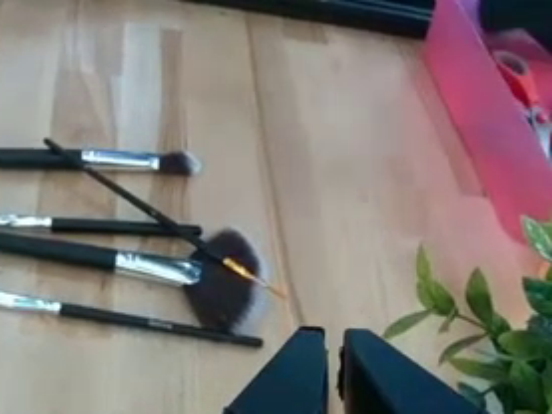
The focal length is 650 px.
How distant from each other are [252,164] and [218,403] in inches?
7.01

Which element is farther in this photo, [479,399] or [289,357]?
[479,399]

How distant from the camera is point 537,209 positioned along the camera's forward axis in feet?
1.411

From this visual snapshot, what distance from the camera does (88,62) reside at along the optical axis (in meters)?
0.469

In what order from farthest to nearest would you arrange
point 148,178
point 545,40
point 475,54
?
1. point 475,54
2. point 545,40
3. point 148,178

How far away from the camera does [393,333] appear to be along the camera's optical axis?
0.921 ft

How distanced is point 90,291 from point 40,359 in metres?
0.046

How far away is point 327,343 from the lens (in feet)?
1.158

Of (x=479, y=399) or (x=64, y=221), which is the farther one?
(x=64, y=221)

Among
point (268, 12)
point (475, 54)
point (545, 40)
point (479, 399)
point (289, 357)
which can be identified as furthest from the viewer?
point (268, 12)

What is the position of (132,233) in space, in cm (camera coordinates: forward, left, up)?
(36.9, 8.1, -1.6)

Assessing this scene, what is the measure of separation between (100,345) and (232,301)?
0.236 feet

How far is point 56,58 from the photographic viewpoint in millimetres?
463

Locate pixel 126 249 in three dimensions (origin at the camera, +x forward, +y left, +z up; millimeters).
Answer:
(363, 83, -24)

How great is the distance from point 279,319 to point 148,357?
0.248 feet

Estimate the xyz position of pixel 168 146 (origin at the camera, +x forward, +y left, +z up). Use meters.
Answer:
(0.431, 0.070, 0.039)

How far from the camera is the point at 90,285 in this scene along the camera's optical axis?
13.40 inches

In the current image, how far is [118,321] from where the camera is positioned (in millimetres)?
327

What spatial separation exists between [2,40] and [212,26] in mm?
162

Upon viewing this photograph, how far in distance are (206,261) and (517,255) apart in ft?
0.719

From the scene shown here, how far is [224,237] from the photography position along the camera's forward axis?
37.9 cm

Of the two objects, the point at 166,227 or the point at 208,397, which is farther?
the point at 166,227

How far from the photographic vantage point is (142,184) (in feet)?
1.314
